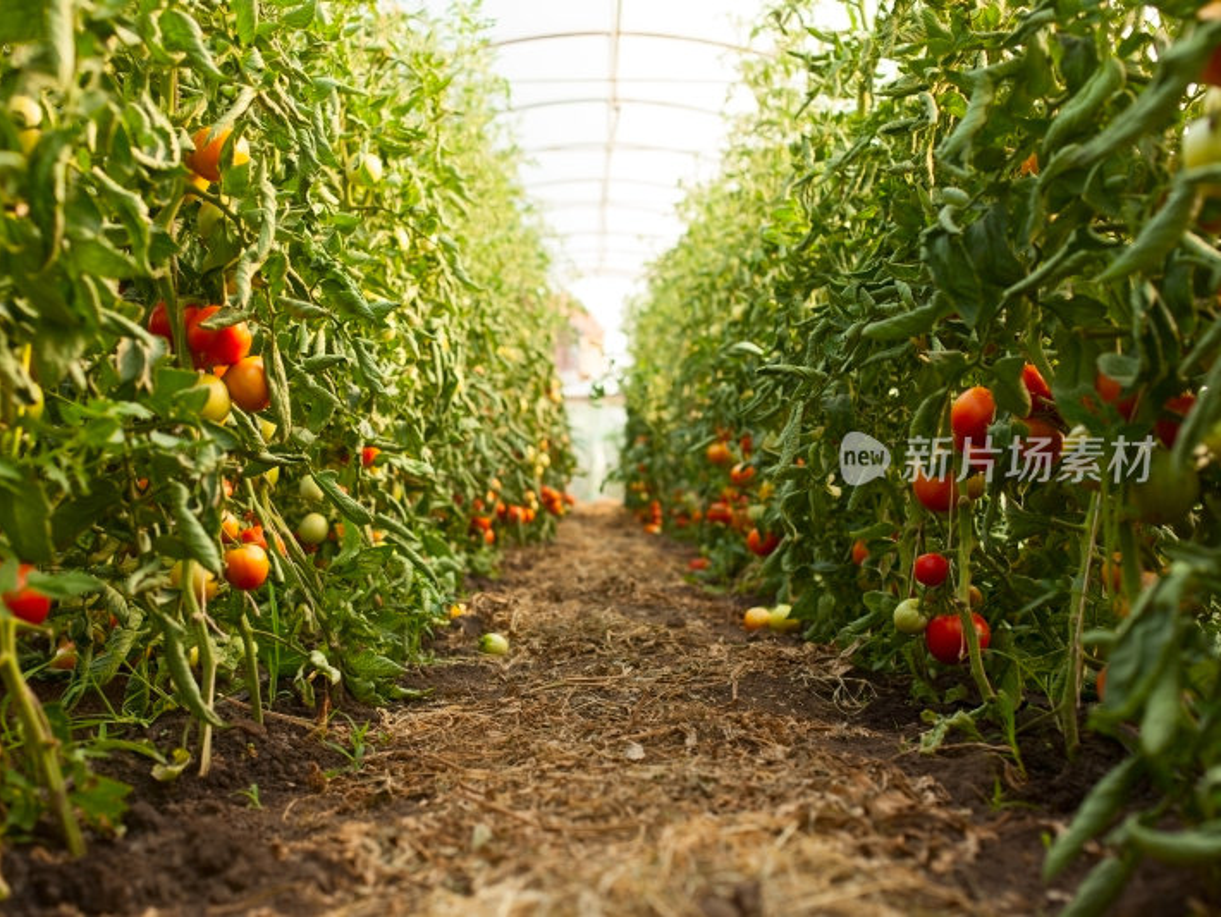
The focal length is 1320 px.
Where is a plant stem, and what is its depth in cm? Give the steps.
Position in the image: (1077, 637)
Edges: (1067, 754), (1098, 492)
Apparent size = √((1098 - 1067)² + (754 - 492)²) = 264 px
Actual size ≈ 26.2 cm
Distance from the camera = focal length · actual size / apparent size = 1320 · 26.2 / 264 = 131.0 cm
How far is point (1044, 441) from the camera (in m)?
1.360
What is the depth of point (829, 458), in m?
1.796
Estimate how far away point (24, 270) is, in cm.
106.9
